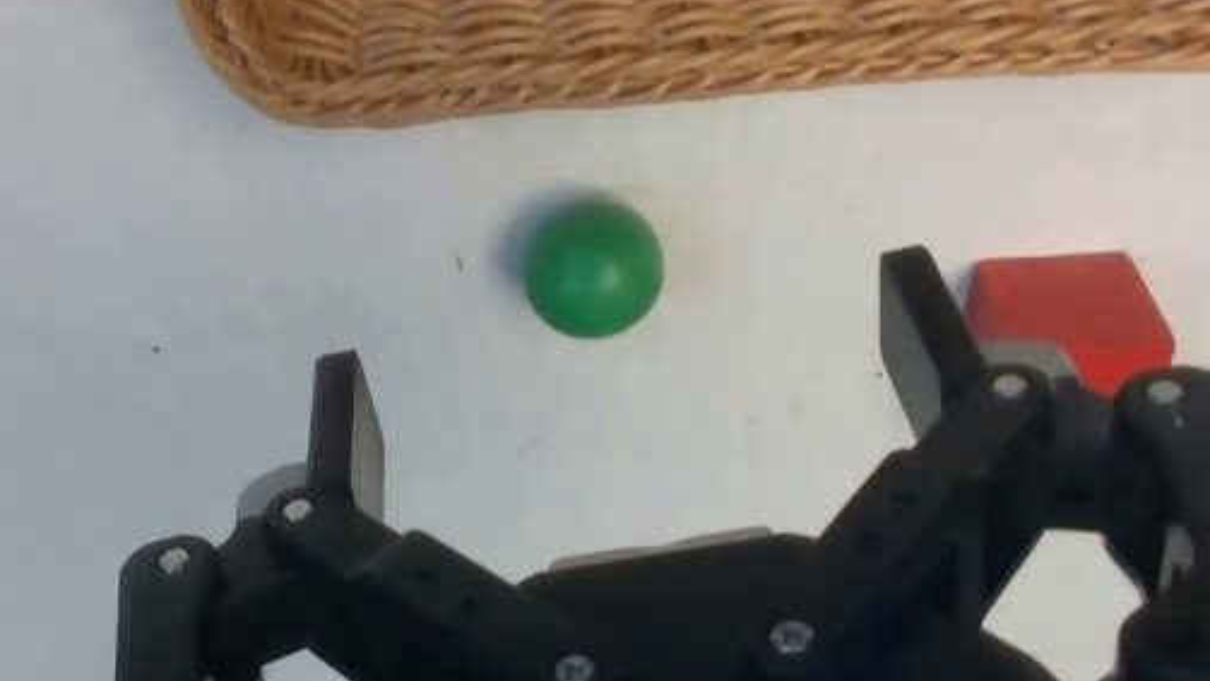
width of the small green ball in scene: 4.2 centimeters
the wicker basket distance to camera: 38.0 centimeters
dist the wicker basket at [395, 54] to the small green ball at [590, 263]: 9.5 centimeters
